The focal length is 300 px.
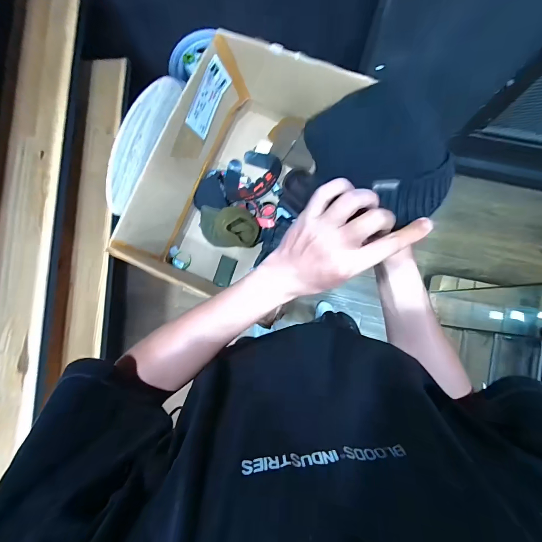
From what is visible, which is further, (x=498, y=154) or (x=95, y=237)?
(x=498, y=154)

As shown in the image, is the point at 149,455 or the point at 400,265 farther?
the point at 400,265

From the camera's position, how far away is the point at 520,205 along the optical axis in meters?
1.539

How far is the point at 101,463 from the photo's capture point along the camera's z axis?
0.212 m

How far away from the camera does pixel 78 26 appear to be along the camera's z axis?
0.772 metres

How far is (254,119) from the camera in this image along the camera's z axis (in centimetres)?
112.7

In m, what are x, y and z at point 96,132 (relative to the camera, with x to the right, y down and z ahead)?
(-0.598, -0.474, 1.012)

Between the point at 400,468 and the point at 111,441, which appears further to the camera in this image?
the point at 111,441

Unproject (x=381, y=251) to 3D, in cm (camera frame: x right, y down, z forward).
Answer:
(9.6, -1.7, 25.8)

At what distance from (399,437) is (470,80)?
1.070m

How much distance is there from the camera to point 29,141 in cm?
75.1

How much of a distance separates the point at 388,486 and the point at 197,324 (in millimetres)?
228

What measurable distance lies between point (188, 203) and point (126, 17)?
579mm

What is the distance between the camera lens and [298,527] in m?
0.166

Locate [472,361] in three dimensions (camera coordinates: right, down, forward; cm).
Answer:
(84.7, 37.9, 124.3)

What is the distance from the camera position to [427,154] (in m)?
1.001

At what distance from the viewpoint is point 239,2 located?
39.53 inches

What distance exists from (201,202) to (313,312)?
75.6 cm

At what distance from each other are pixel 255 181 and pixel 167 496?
41.16 inches

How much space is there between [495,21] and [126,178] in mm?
1074

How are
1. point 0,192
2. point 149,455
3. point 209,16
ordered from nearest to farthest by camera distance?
point 149,455 < point 0,192 < point 209,16

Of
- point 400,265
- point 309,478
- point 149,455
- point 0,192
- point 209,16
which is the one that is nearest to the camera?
point 309,478

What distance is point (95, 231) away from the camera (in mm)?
1027
